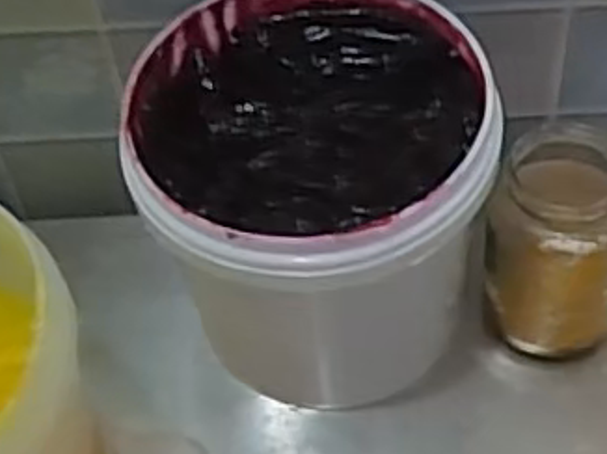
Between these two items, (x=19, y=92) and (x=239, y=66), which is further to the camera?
(x=19, y=92)

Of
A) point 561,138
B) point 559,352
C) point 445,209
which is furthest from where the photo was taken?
point 559,352

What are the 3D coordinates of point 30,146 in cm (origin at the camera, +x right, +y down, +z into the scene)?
(-19.7, -5.9, 82.1)

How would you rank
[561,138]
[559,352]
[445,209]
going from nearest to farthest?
[445,209] < [561,138] < [559,352]

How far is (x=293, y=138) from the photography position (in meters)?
0.603

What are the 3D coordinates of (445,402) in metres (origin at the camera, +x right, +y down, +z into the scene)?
(0.093, 0.115, 0.714)

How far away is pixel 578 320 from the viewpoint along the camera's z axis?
664 mm

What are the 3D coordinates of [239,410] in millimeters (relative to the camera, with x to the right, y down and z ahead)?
(-41, 118, 712)

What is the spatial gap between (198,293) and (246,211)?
0.135 m

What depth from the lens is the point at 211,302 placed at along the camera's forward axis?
70.8 cm

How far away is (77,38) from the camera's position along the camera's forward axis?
71.7cm

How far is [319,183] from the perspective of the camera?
1.932ft

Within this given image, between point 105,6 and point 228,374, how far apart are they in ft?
0.805

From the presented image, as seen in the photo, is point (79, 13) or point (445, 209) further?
point (79, 13)

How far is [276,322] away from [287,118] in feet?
0.537

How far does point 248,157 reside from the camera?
61.9 cm

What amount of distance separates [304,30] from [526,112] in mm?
215

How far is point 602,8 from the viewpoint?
0.698 metres

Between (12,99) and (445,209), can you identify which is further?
(12,99)

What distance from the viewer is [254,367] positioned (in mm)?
723

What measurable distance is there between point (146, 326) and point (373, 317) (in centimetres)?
15.0

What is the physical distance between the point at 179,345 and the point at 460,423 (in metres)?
0.189

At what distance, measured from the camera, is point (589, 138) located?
2.033ft
